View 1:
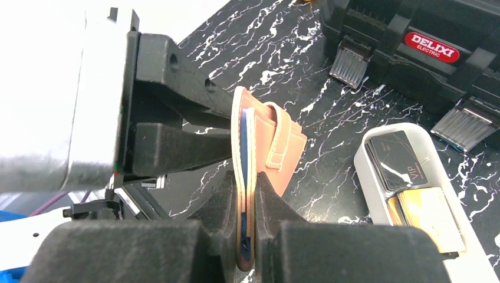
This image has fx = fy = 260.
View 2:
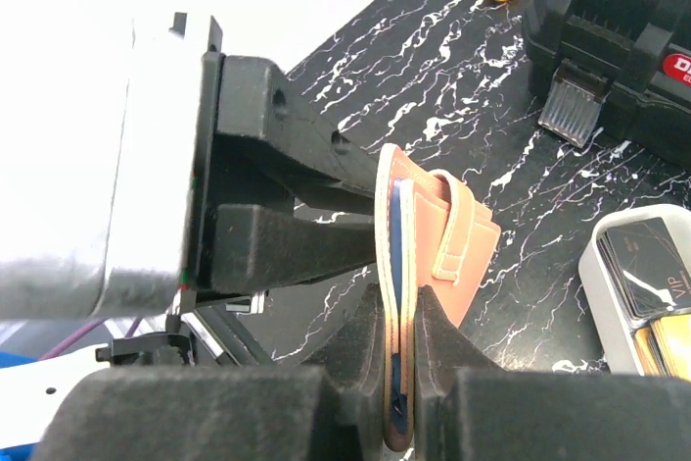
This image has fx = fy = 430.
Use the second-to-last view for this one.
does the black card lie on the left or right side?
right
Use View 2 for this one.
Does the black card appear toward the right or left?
right
